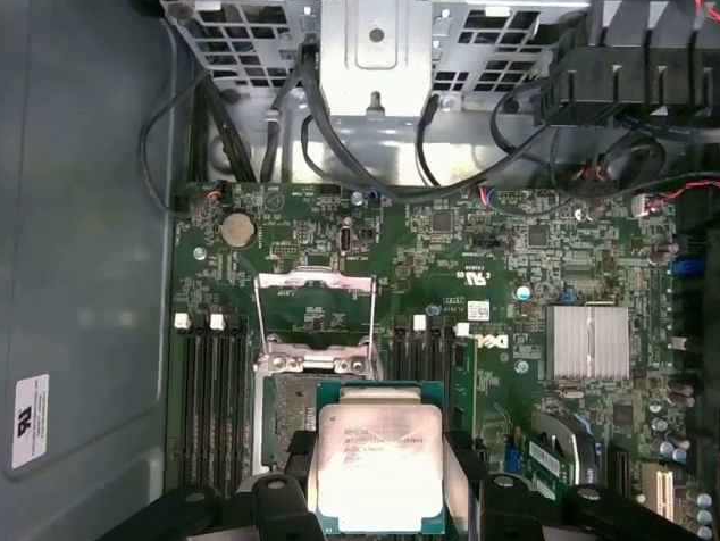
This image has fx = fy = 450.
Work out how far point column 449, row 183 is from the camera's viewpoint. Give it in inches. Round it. 11 in.
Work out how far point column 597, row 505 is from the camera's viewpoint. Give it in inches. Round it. 4 in.
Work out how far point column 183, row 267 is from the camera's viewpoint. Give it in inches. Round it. 11 in.
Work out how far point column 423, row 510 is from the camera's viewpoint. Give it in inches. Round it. 6 in.
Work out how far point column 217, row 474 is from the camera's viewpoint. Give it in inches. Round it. 10 in.
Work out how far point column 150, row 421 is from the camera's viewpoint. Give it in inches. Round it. 10 in.
